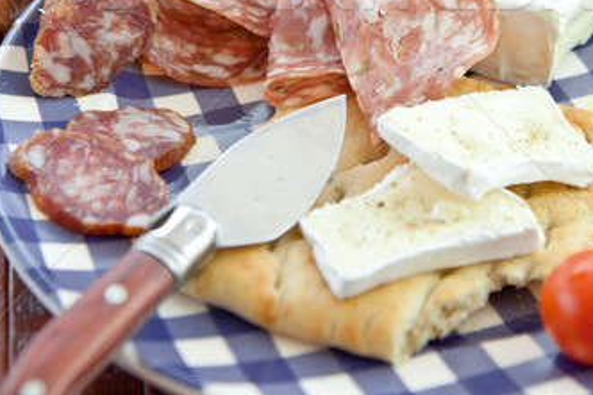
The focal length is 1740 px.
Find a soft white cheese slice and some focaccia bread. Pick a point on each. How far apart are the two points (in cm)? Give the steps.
Soft white cheese slice: pixel (413, 231), depth ≈ 47.9 cm
Focaccia bread: pixel (461, 290), depth ≈ 47.4 cm
Offset in the image plane ≈ 2.0 cm
Depth offset = 47.9 - 47.4 = 0.5 cm
Straight-line distance = √(offset in the image plane² + depth offset²) = √(2.0² + 0.5²) = 2.1 cm
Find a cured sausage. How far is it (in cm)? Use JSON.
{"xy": [392, 2], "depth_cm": 56.0}
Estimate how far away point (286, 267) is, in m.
0.48
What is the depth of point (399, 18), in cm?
55.7
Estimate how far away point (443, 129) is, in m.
0.50
